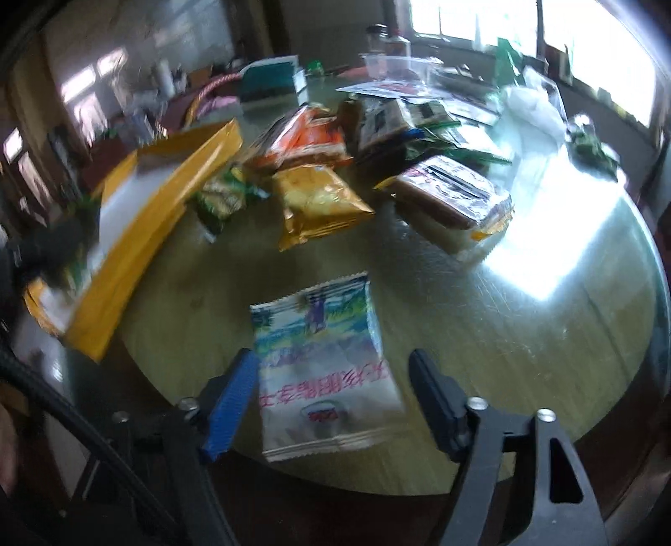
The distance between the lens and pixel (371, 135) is 22.0 cm.
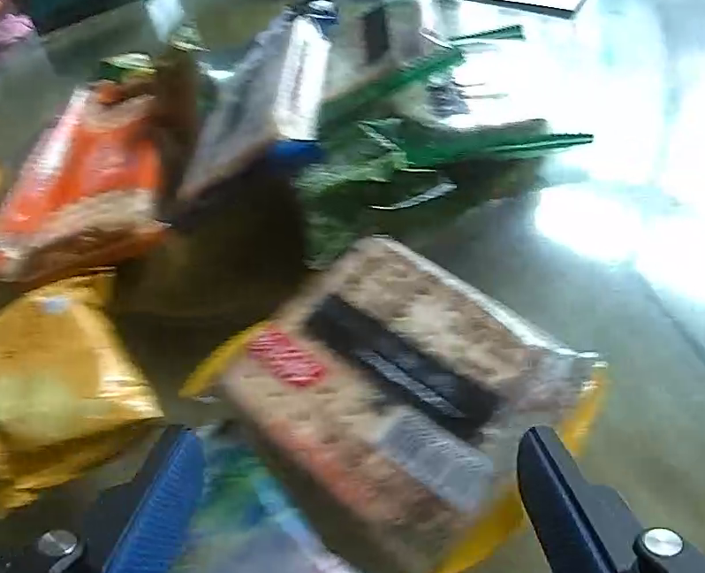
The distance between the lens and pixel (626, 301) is 18.6 cm.
